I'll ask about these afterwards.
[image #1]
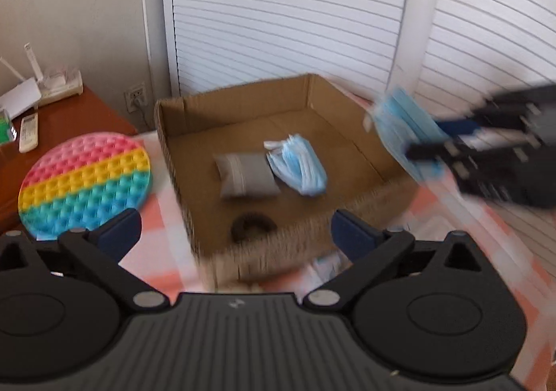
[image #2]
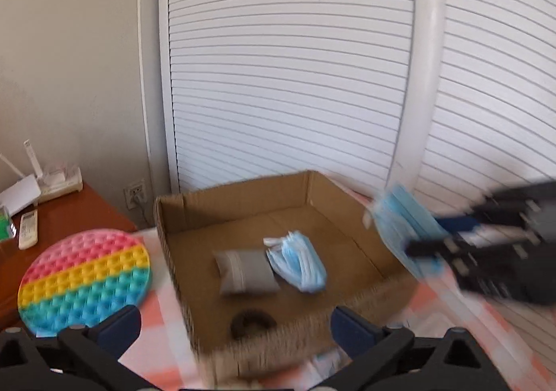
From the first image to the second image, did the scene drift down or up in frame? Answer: Down.
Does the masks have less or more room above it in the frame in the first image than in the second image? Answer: Less.
